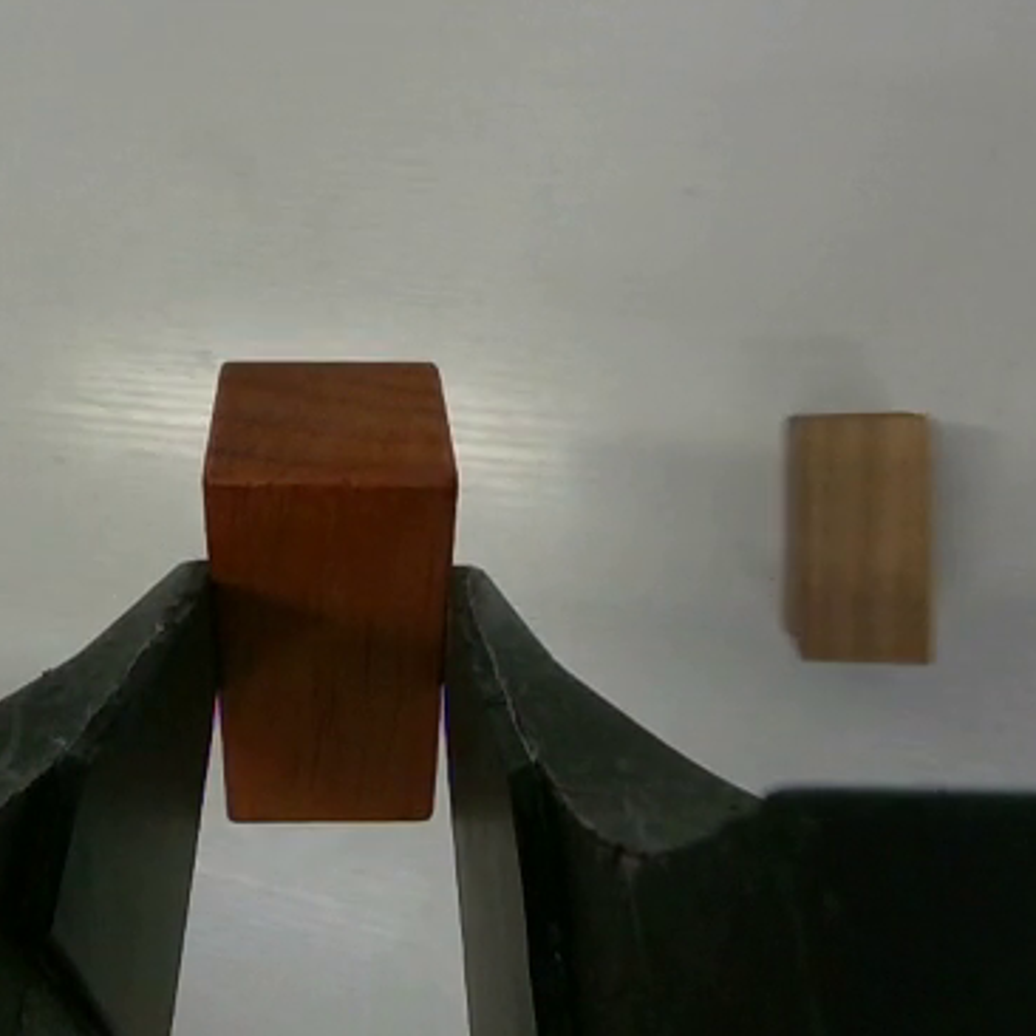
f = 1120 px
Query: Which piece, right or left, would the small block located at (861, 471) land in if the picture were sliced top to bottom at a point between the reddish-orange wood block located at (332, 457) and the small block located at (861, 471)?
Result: right
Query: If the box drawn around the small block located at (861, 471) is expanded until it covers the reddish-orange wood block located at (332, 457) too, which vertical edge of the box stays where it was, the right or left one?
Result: right
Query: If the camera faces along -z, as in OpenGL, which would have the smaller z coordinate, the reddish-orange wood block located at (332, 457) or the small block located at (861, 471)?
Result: the small block
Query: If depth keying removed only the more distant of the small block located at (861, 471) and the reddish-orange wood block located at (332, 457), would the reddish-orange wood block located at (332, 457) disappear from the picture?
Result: no
